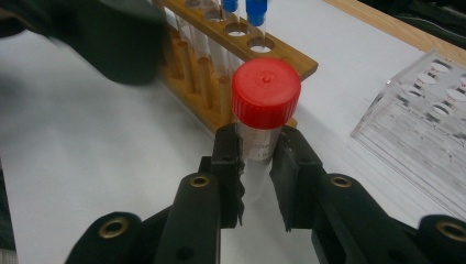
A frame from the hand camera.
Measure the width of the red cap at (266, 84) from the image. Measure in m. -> My estimate is 0.017 m.
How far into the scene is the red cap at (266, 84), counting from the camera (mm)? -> About 59 mm.
